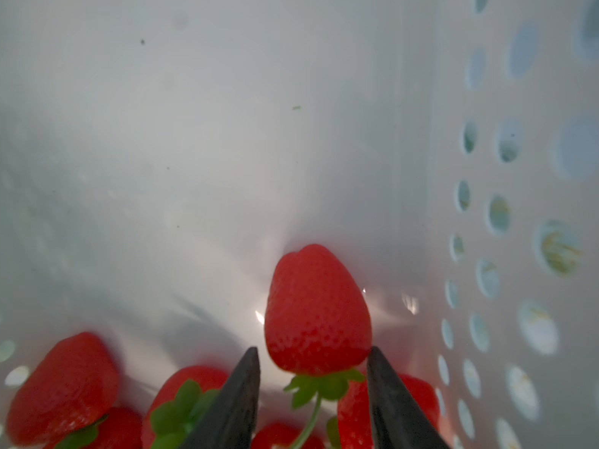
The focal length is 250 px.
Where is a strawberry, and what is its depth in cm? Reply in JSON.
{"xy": [68, 393], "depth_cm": 11.9}
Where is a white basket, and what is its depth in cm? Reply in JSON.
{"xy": [159, 140], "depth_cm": 9.9}
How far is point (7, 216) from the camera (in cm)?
11.4
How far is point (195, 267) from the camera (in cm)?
11.6
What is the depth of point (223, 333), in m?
0.126
